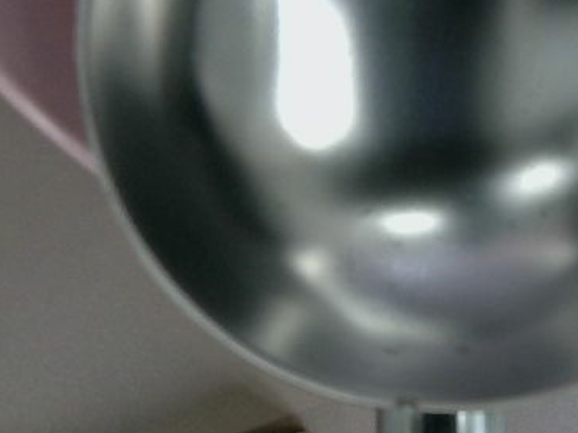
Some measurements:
Guess how far pixel (515, 62) is from the lens. Measure in cm. Answer in JSON.
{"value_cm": 10.5}
Give me the depth of pixel (166, 255). Measure in cm. Answer in JSON.
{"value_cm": 10.4}
How far back from the lens is pixel (252, 307) in cm? Answer in JSON.
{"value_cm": 10.1}
How far away from the viewer does pixel (120, 7) sit in cm? Answer in JSON.
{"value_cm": 10.8}
